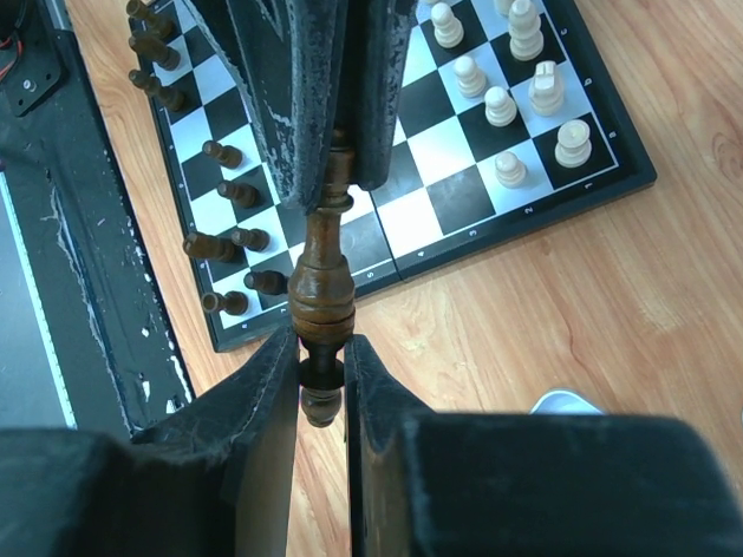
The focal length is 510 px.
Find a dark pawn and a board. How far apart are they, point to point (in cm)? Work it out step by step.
Dark pawn: pixel (230, 303), depth ≈ 33.4 cm
Board: pixel (442, 211), depth ≈ 29.2 cm
Gap across the image ≈ 14.2 cm
Depth gap = 33.4 - 29.2 = 4.2 cm
Distance = sqrt(gap across the image^2 + depth gap^2) = sqrt(14.2^2 + 4.2^2) = 14.8 cm
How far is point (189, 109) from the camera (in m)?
0.372
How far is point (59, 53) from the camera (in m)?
0.451
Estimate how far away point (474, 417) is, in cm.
3.4
